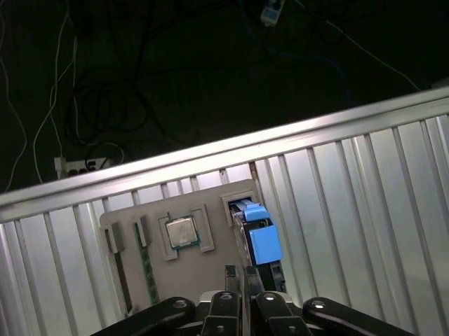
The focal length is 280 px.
Find the true width of the processor chip. (in millimeters) Number only. 35
Tell me the distance from the viewpoint to the processor chip. (in millimeters) Number only. 346
